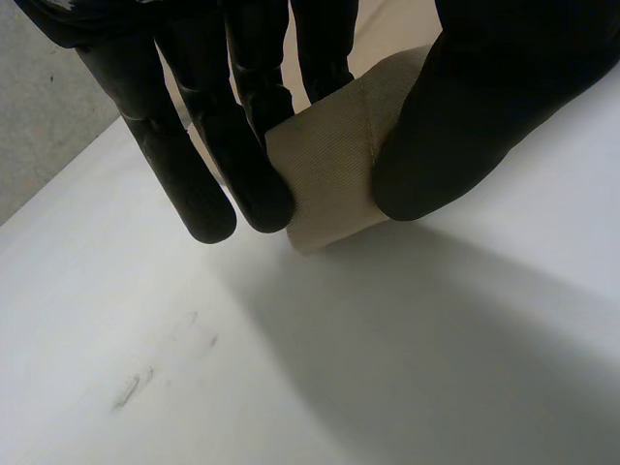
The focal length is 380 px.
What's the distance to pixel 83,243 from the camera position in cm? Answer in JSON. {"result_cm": 34.4}
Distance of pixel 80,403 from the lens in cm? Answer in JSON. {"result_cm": 19.7}
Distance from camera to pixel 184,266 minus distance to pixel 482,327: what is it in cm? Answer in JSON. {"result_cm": 11.0}
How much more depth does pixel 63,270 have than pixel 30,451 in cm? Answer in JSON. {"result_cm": 13.5}
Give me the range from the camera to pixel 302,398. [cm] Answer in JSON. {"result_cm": 13.5}
